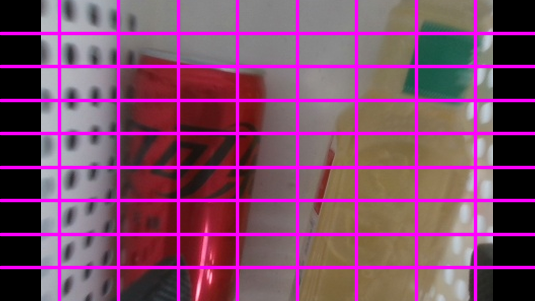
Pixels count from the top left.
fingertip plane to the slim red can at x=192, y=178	0.082 m
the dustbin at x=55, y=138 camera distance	0.175 m
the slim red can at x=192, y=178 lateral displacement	left 0.058 m
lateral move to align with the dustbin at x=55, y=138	left 0.103 m
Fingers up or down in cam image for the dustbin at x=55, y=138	up
